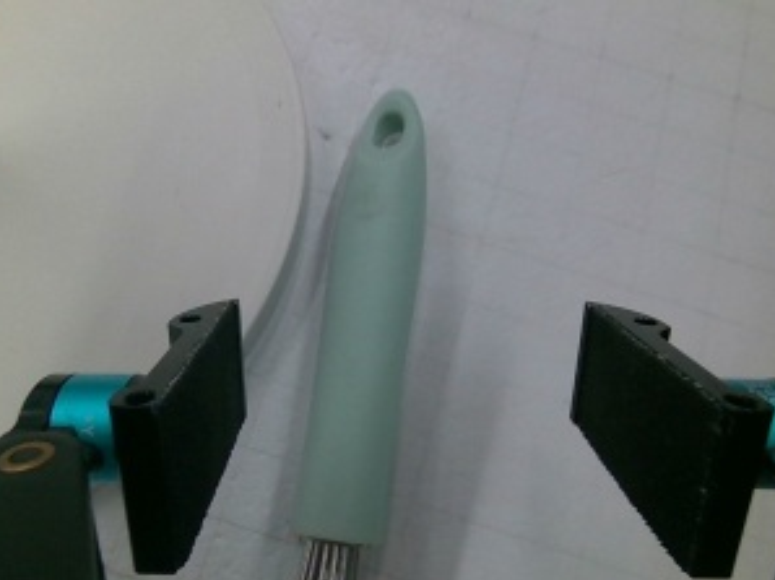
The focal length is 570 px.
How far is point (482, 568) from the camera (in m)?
0.142
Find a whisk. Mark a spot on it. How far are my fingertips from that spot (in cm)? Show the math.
Where the fingertips would meet: pixel (407, 344), depth ≈ 11.2 cm
Whisk: pixel (362, 323), depth ≈ 14.2 cm
Ahead = object depth - fingertip depth = 14.2 - 11.2 = 3.0 cm
Right of the fingertips ≈ -0.8 cm
Down from the fingertips ≈ -0.3 cm
Straight-line distance = √(ahead² + right² + down²) = √(3.0² + (-0.8)² + (-0.3)²) = 3.1 cm
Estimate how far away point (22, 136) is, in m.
0.158
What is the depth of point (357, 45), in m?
0.186
